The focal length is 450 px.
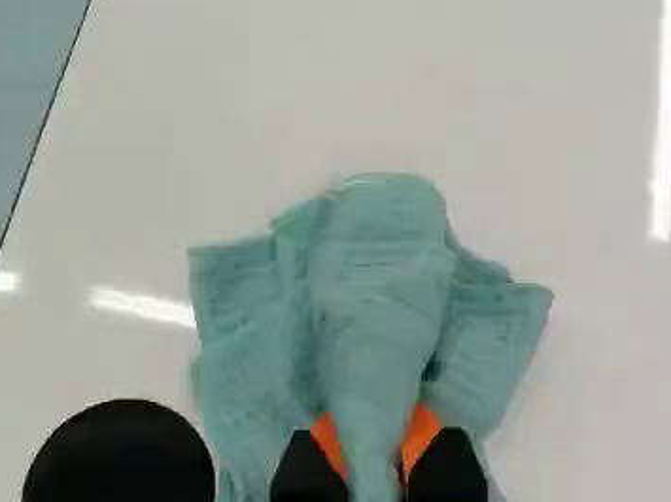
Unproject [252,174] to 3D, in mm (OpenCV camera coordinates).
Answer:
(-44, -40, 261)

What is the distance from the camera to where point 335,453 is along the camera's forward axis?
0.401 ft

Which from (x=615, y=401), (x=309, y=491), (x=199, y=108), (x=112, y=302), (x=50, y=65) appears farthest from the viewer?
(x=50, y=65)

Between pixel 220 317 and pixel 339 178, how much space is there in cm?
9.8

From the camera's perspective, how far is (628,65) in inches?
10.74

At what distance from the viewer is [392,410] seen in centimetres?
13.2

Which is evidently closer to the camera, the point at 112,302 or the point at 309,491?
the point at 309,491

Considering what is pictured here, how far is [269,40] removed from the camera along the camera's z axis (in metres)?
0.30

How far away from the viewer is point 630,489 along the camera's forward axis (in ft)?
0.59

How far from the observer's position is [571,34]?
0.28 meters

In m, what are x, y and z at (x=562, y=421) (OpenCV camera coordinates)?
(0.107, 0.080, 0.195)

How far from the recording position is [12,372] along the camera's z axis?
227 mm

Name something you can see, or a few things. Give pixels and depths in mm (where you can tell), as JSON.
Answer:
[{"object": "black round inset", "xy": [91, 493], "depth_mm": 198}, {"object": "green towel", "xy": [382, 295]}]

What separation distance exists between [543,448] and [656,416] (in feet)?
0.19

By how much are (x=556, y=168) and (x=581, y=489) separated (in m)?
0.17

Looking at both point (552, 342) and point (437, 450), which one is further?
point (552, 342)

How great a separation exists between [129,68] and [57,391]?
0.617 ft

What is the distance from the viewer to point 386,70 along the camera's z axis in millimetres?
282
